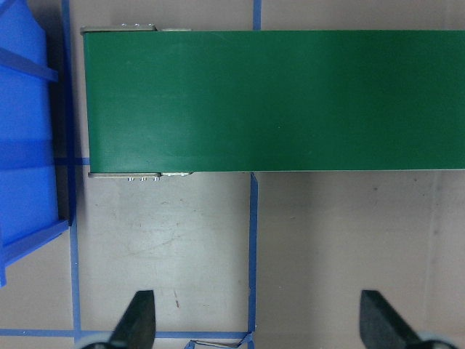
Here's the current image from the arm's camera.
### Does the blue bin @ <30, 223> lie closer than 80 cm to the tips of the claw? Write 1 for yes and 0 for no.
1

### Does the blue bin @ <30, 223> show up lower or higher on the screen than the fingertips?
higher

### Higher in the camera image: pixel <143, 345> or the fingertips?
the fingertips

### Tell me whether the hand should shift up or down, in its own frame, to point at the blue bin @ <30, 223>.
down

